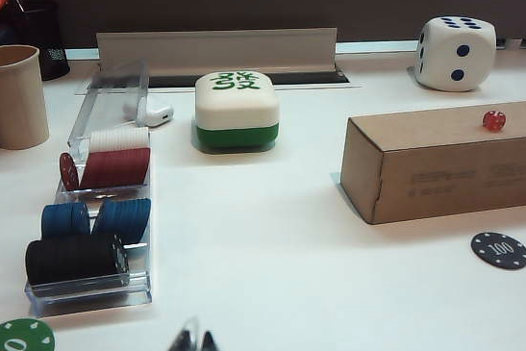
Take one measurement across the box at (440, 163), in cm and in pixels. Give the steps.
Physical span ≈ 9.1 cm
Opposite edges: (435, 110), (445, 216)
Span in the image = √((445 − 435)² + (216 − 110)²) = 106 px
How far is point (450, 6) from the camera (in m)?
0.704
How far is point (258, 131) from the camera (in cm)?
44.2
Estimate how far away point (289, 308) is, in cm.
28.3
